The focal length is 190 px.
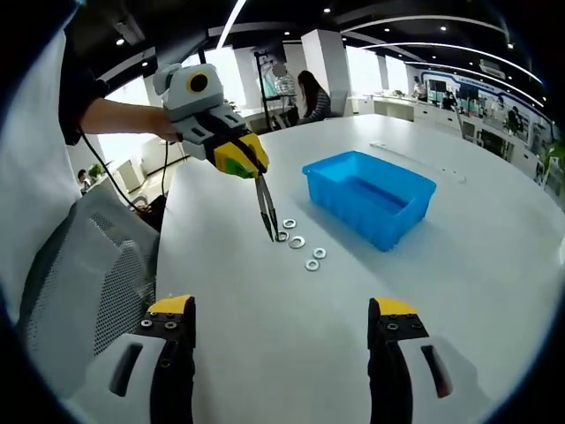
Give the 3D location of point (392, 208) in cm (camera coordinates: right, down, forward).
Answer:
(15.8, -1.0, 23.8)

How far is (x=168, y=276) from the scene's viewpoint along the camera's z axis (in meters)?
0.21

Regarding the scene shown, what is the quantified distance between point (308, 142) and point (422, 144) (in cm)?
39.1

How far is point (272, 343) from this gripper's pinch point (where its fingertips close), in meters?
0.05

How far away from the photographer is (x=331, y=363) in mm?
108

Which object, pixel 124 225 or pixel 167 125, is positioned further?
pixel 124 225

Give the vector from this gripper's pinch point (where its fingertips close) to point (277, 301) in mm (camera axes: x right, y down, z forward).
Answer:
(-10, 20, 40)

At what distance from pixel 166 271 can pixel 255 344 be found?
0.541ft

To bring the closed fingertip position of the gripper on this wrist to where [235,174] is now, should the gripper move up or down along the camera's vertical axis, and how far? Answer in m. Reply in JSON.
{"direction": "up", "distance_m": 0.102}

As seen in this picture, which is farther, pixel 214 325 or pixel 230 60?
pixel 230 60

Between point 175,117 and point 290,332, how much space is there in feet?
0.84

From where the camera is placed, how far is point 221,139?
0.17 metres

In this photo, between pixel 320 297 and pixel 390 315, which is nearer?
pixel 390 315

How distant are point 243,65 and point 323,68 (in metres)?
1.77

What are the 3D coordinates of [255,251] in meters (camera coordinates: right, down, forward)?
(-0.035, 0.044, 0.225)

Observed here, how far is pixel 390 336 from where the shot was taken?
0.263ft

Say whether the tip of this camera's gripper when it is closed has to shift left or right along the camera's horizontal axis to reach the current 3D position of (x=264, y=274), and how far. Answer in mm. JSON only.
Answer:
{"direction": "left", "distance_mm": 25}

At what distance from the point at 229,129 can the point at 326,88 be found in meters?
4.31

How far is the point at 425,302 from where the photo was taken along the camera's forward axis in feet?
0.41

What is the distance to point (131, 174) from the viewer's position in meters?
2.87

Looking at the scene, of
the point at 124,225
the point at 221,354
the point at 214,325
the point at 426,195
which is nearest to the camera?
the point at 221,354

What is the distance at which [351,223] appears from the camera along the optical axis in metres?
0.22

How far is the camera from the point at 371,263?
0.589 feet

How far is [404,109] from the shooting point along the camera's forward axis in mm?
2249

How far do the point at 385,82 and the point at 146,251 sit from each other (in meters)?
6.16

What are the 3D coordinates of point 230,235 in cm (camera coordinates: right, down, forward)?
(-7.5, 2.8, 25.7)

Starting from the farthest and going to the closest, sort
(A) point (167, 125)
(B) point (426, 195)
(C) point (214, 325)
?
(A) point (167, 125), (B) point (426, 195), (C) point (214, 325)
